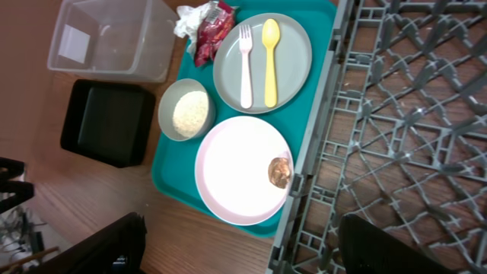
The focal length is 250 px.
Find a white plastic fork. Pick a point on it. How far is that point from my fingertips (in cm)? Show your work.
Where the fingertips would meet: pixel (240, 226), depth ≈ 9.5 cm
White plastic fork: pixel (246, 30), depth ≈ 46.4 cm
Ahead = object depth - fingertip depth = 46.4 - 9.5 = 36.9 cm
Right of the fingertips ≈ 0.9 cm
Down from the fingertips ≈ -23.3 cm
Distance = √(ahead² + right² + down²) = √(36.9² + 0.9² + (-23.3)²) = 43.6 cm
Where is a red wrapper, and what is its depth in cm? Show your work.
Pixel: (217, 25)
Opposite edges: (198, 27), (222, 41)
Size in pixels = √((222 - 198)² + (41 - 27)²) = 28 px
Actual size ≈ 4.9 cm
Depth = focal length × actual size / size in pixels = 250 × 4.9 / 28 = 43.8 cm
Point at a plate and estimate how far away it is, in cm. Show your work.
Pixel: (293, 48)
Opposite edges: (224, 101), (300, 26)
Size in pixels = √((300 - 224)² + (101 - 26)²) = 107 px
Actual size ≈ 18.6 cm
Depth = focal length × actual size / size in pixels = 250 × 18.6 / 107 = 43.5 cm
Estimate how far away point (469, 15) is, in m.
0.325
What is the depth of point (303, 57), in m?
0.421
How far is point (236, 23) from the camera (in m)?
0.490
